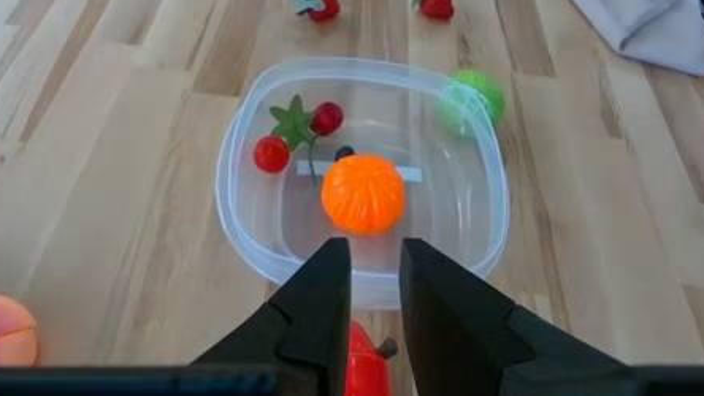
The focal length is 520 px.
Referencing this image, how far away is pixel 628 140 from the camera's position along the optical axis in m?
0.412

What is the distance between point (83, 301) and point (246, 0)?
11.62 inches

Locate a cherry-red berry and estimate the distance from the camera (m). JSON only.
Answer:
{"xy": [329, 119], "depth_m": 0.358}

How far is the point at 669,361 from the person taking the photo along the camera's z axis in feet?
1.022

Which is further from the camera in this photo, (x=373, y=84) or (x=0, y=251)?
(x=373, y=84)

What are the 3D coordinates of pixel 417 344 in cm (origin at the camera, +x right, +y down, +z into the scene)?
(1.2, 2.6, 9.3)

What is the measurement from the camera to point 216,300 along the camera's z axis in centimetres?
29.6

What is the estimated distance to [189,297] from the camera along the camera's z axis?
0.295 metres

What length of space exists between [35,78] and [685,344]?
0.477m

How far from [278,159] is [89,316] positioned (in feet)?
0.477

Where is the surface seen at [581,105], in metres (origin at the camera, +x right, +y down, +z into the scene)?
(0.190, -0.077, 0.429)

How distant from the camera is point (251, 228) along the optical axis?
325 mm

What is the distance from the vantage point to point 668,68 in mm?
473

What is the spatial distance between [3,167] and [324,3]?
0.273m

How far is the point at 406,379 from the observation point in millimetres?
287

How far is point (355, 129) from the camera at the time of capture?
0.379 m

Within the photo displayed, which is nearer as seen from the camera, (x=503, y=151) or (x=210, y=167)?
(x=210, y=167)
